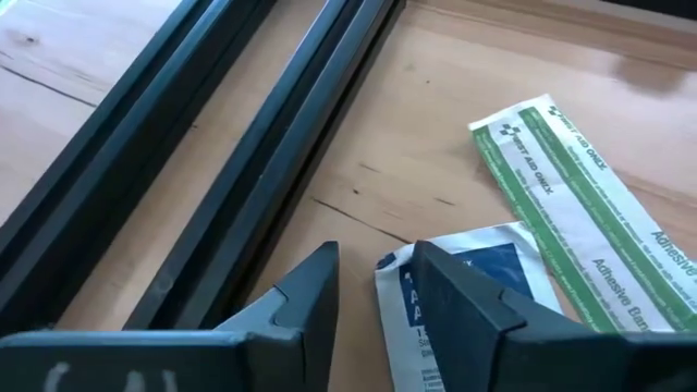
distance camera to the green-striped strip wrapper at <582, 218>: 10 centimeters
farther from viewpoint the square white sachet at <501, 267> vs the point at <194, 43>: the point at <194, 43>
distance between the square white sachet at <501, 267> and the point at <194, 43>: 13 centimeters
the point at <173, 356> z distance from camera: 3 centimeters
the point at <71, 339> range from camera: 3 centimeters
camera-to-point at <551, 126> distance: 11 centimeters
